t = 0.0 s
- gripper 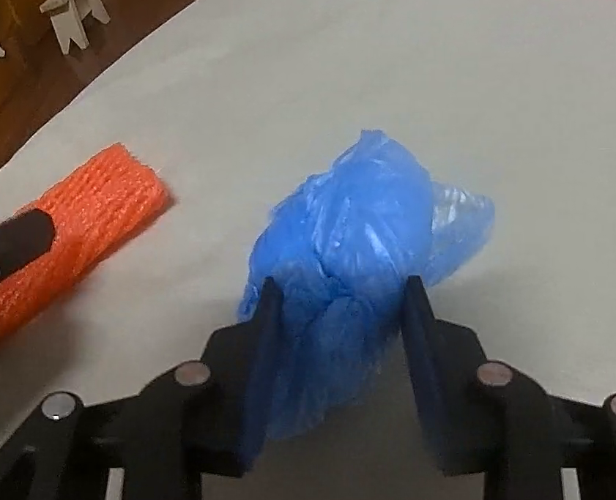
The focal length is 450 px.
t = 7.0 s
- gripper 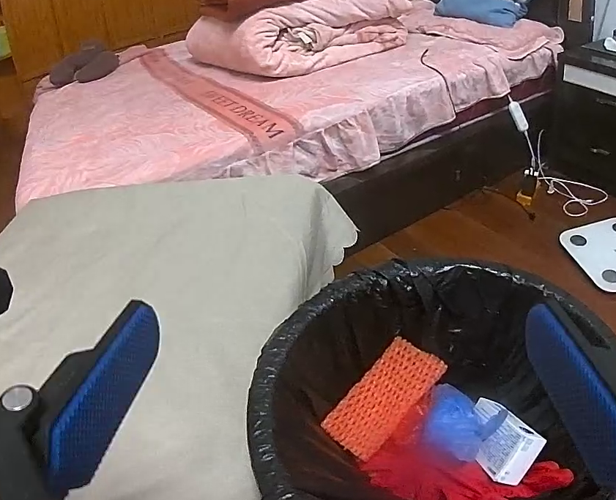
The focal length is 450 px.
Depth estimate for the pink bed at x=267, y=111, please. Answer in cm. 112.4
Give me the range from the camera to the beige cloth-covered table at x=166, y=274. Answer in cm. 55.0
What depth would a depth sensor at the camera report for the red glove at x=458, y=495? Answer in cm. 36.6
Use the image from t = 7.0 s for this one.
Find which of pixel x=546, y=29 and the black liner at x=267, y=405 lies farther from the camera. pixel x=546, y=29
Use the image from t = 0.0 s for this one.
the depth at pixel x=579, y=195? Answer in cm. 16.9
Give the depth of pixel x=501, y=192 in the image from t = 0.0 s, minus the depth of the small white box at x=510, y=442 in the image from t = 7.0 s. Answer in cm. -18.4
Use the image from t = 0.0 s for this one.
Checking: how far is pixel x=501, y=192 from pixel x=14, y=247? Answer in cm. 19.7
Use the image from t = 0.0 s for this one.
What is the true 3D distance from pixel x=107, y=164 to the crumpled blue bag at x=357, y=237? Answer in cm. 15.2
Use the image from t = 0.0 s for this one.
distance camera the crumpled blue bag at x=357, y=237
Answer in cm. 12.2
